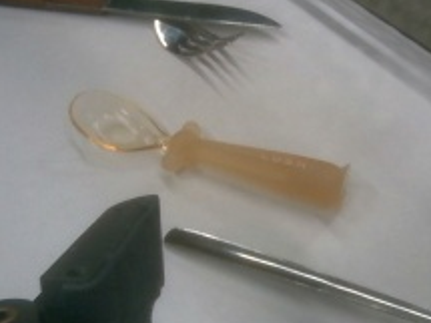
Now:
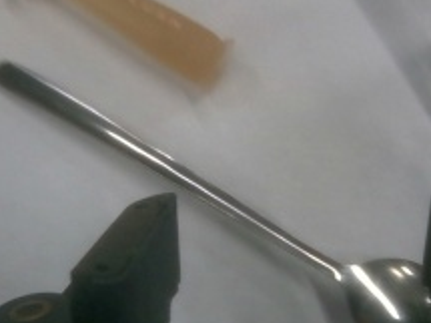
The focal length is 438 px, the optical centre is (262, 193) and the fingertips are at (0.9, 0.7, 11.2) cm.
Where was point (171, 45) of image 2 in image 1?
[301, 182]
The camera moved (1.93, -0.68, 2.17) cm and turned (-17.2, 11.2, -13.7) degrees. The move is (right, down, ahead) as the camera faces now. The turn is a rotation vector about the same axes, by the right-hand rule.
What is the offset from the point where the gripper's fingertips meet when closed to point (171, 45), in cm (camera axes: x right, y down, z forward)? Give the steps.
In image 1: (301, 182)
Lens distortion: small
Corrected for the turn = (301, 182) rotated by (17.2, -11.2, 13.7) degrees = (233, 46)
Shift in x = 233 - 171 = 62 px
Pixels from centre = 233 - 262 = -29 px
Depth = (focal length × move right - pixels from centre × move ahead) / shift = (438 × 1.93 - (-29) × 2.17) / 62 = (845.34 - (-62.93)) / 62 = 908.27 / 62 = 14.6 cm
Right of the camera = (x - centre x) × depth / focal length = (171 - 262) × 14.6 / 438 = -3.0 cm
Down from the camera = (y - centre y) × depth / focal length = (45 - 193) × 14.6 / 438 = -4.9 cm
From the fingertips = (right, down, depth) - fingertips = (-3.0, -4.9, 14.6) - (0.9, 0.7, 11.2) = (-3.9, -5.6, 3.4) cm
Would the fingertips close on that exact spot? no
